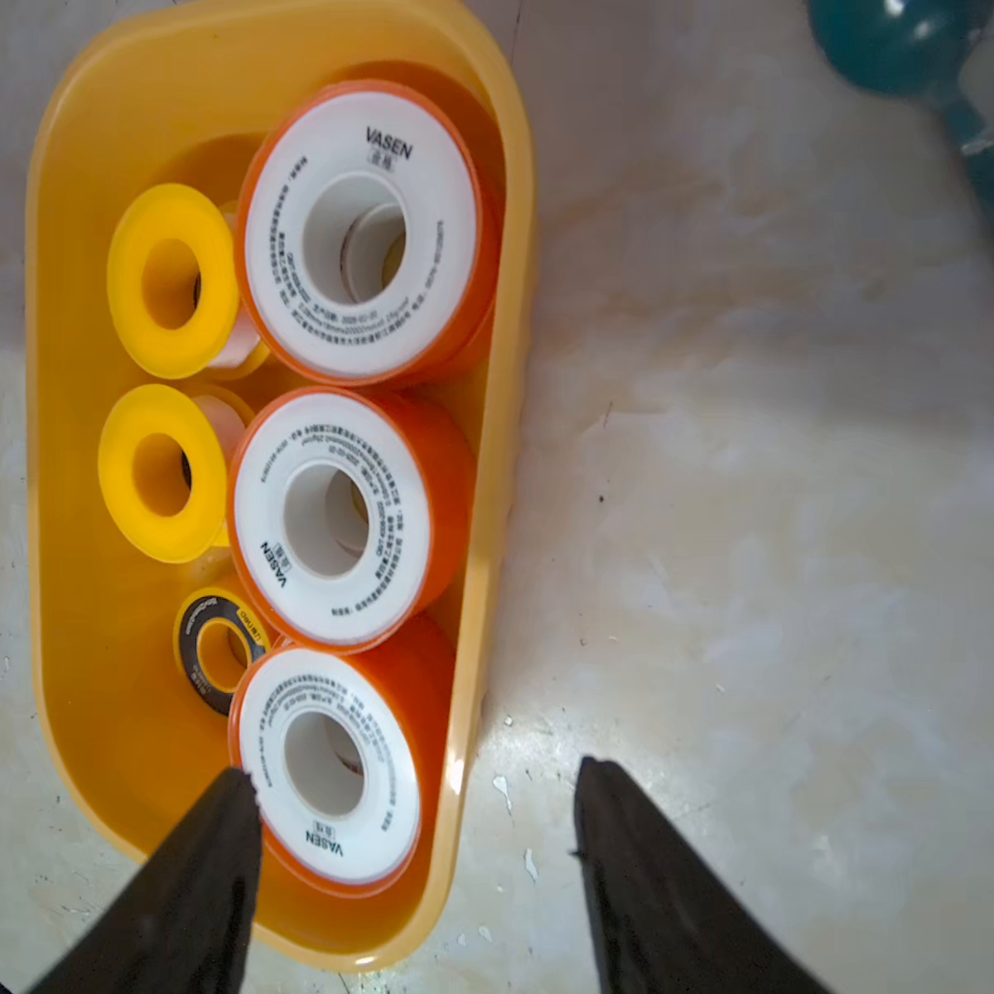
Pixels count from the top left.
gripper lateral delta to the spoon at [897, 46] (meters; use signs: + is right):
0.113
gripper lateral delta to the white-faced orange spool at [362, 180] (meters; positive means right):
-0.017
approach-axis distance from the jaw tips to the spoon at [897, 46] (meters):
0.100
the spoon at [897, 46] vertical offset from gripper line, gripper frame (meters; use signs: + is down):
-0.115
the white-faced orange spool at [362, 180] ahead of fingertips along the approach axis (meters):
0.107
